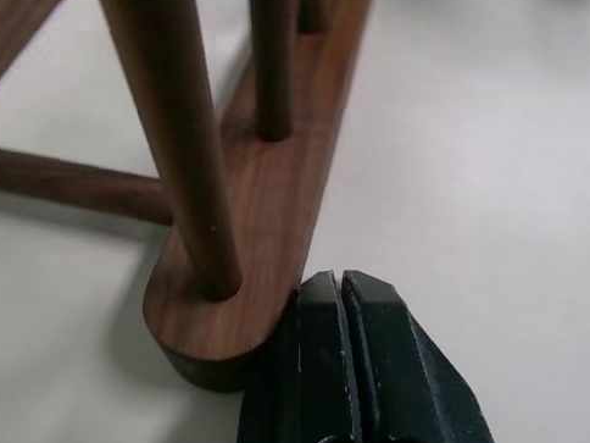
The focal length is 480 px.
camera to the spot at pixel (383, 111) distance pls Approximately 0.128 m.
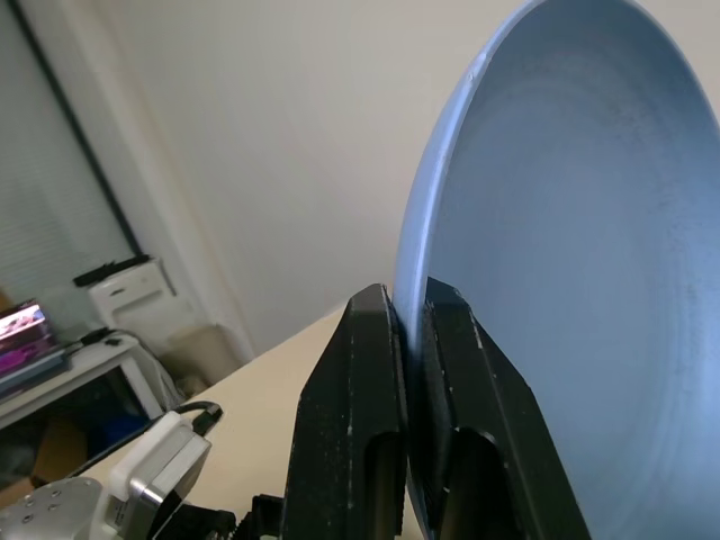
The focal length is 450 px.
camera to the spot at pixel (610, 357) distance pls Approximately 0.163 m.
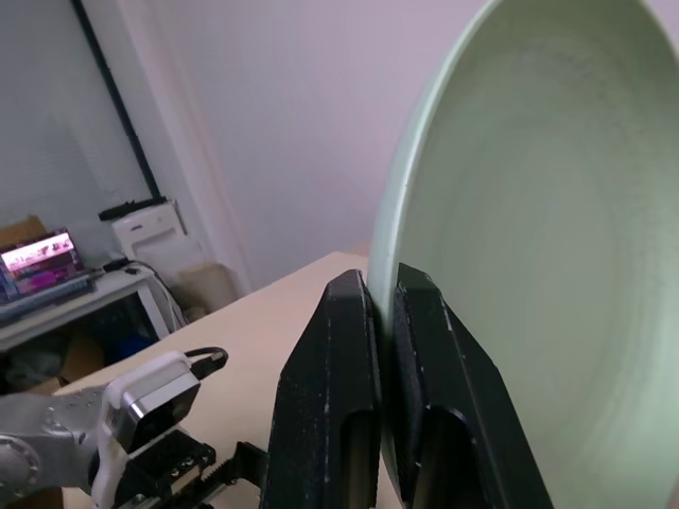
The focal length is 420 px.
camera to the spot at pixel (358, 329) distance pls Approximately 0.070 m.
